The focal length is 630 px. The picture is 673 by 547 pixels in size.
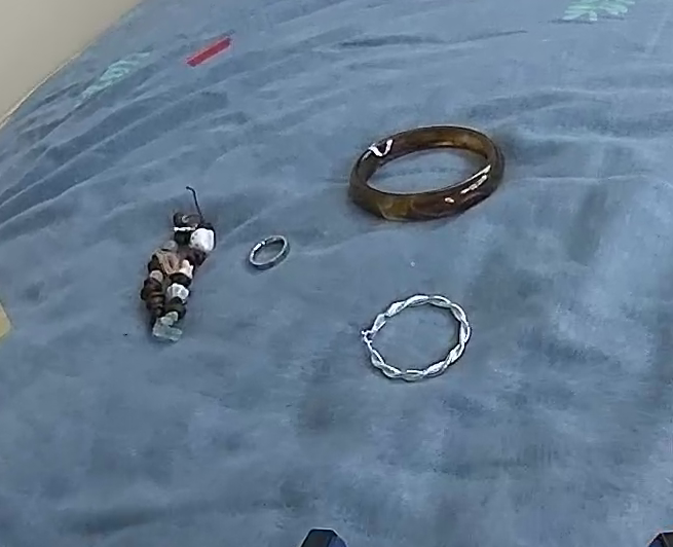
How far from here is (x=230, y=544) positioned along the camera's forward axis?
208 mm

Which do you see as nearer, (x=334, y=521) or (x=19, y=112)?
(x=334, y=521)

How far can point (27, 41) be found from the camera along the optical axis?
4.114ft

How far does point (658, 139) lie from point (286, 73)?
28.3 cm

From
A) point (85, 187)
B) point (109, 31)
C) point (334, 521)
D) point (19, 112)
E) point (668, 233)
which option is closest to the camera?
point (334, 521)

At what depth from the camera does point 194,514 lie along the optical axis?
22.4cm

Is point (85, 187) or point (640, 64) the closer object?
point (640, 64)

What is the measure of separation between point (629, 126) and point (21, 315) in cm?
38.1

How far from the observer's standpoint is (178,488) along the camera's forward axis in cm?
23.6

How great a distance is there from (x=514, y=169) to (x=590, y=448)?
0.501ft

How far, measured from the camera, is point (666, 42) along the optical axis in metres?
0.354

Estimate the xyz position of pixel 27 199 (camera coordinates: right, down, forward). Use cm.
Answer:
(-27.1, -7.2, 50.3)

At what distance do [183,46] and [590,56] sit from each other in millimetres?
438

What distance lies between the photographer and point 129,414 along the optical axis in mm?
278

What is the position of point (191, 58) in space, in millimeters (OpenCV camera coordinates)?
(-150, -212, 591)

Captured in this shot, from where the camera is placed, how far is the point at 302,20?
0.560 metres

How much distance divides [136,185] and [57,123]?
0.991ft

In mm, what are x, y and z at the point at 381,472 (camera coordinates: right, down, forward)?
(14, 66, 204)

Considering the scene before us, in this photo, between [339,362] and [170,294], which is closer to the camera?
[339,362]

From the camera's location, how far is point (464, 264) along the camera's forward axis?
25.5cm

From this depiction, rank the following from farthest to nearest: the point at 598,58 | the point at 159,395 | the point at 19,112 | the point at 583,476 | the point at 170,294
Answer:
1. the point at 19,112
2. the point at 598,58
3. the point at 170,294
4. the point at 159,395
5. the point at 583,476

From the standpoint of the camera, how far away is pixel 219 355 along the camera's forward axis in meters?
0.278

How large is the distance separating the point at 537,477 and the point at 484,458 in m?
0.019
